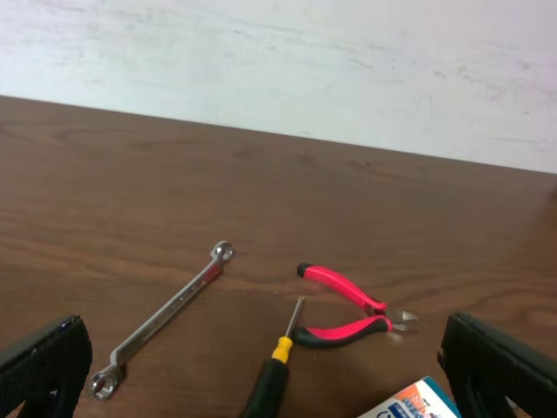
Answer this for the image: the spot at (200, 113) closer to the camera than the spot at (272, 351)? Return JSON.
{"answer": false}
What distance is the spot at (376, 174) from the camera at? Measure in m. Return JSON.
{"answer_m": 0.542}
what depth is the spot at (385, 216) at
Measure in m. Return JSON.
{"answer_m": 0.455}
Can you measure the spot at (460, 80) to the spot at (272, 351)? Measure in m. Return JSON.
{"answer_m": 0.491}
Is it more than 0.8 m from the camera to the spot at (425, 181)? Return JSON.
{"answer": false}
